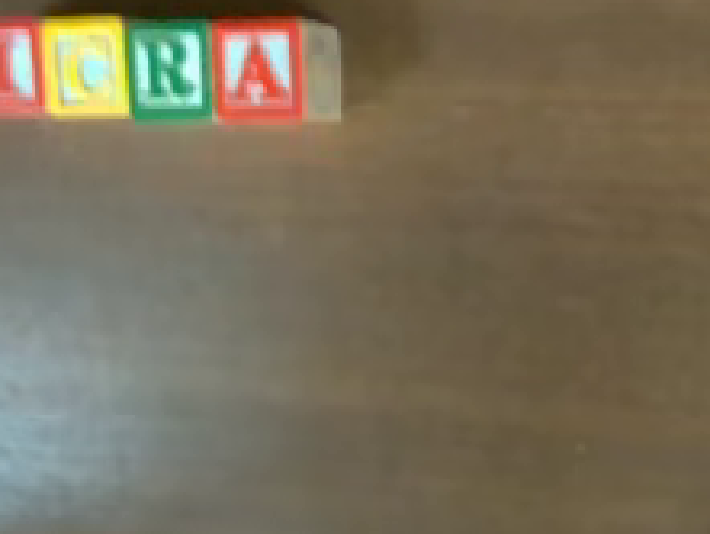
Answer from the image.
Query: Tell me how far it is between the spot at (x=583, y=162) and the spot at (x=332, y=46). Use inches. No need to be exact. Just the number.
Result: 4
Query: Tell me how far it is between the spot at (x=396, y=69) and the spot at (x=695, y=175). Use inches. No need to be exact. Just the number.
Result: 4
Query: Tell me how far it is between the spot at (x=332, y=62) and the spot at (x=560, y=294). Use inches. No need to be exact. Just the number.
Result: 4
Query: What is the distance between the camera and the spot at (x=496, y=291) (inches)? No need to be exact. Just the number.
Result: 14
Query: How far into the scene is the spot at (x=332, y=46), counting from the camera (inches)? No need to be exact. Just the number.
Result: 14
Query: Guess how far the spot at (x=396, y=69) is from the lens. Use inches. No need to be exact. Just the number.
Result: 14
Query: Depth estimate for the spot at (x=332, y=62), please. Use inches. No need to be exact. Just the number.
Result: 14
